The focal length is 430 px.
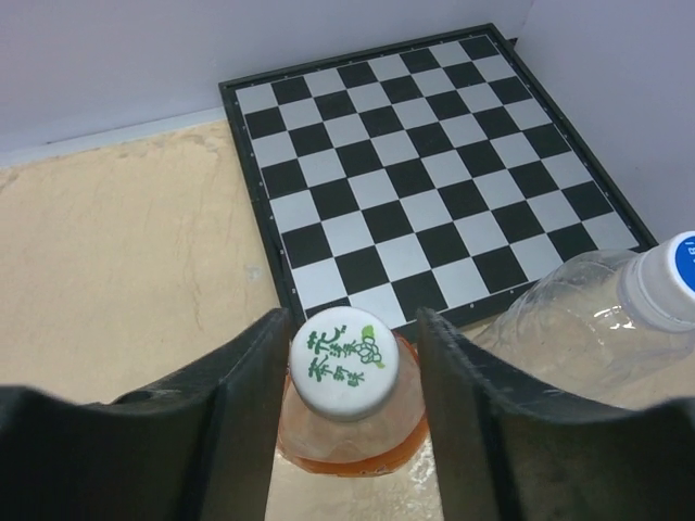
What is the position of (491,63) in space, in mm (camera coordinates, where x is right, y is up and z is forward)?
(145, 218, 454)

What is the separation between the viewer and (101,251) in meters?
0.370

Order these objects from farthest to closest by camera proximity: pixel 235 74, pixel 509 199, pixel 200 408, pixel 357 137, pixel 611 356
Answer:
pixel 235 74 → pixel 357 137 → pixel 509 199 → pixel 611 356 → pixel 200 408

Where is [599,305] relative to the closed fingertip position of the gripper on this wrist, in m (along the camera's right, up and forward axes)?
(0.101, 0.002, 0.024)

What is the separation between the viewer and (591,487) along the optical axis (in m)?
0.046

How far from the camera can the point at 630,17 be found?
0.355 meters

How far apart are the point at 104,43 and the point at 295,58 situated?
6.93 inches

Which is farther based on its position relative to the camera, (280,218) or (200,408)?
(280,218)

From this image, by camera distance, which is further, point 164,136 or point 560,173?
point 164,136

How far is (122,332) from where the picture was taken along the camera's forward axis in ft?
1.112

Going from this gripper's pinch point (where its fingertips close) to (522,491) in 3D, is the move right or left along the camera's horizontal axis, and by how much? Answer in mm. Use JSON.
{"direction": "right", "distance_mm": 25}

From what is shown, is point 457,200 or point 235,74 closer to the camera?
point 457,200

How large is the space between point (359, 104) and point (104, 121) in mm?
262

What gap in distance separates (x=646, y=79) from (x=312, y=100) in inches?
11.66

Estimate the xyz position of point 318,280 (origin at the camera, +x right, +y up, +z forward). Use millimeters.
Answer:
(-30, -11, 339)

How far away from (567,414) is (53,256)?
0.424m

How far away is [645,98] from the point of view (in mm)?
358

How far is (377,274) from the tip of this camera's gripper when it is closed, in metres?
0.194

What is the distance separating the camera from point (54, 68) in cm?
37.9

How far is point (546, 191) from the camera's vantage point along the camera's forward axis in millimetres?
379

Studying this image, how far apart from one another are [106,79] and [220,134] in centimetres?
11.4

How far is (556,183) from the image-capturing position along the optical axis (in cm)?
38.3

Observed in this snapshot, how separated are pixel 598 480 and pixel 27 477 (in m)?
0.054

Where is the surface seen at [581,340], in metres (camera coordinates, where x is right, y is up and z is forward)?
(0.098, -0.032, 0.185)

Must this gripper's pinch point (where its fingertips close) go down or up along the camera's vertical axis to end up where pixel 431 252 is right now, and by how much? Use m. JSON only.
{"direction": "up", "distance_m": 0.030}

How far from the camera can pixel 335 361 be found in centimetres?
12.1

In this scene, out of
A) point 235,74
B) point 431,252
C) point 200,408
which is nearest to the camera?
point 200,408
